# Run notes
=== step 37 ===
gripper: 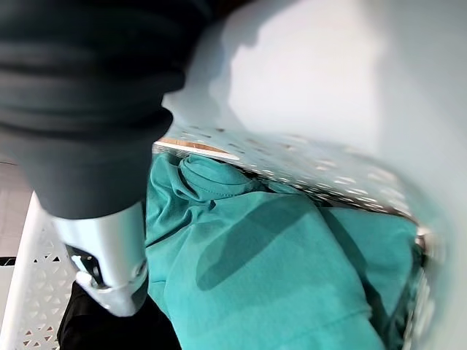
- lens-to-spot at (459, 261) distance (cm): 8.1
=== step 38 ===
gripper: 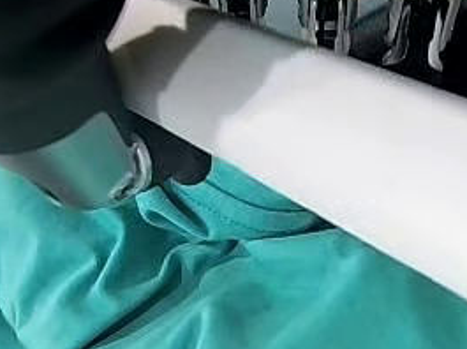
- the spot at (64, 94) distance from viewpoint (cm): 7.9
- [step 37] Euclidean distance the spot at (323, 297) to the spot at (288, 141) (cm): 7.4
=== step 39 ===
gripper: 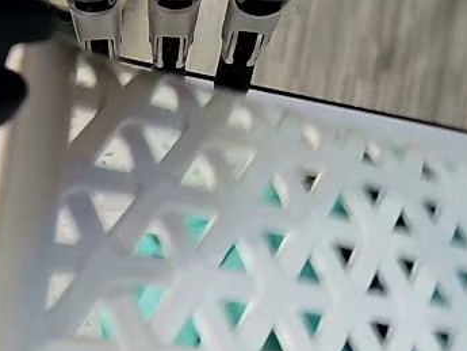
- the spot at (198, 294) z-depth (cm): 11.0
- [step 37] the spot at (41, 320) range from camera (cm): 21.4
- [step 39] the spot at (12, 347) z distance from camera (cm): 8.2
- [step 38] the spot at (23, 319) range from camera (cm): 15.5
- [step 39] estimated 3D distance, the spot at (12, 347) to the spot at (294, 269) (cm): 7.8
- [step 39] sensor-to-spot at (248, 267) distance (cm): 11.9
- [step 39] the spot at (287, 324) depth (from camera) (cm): 12.1
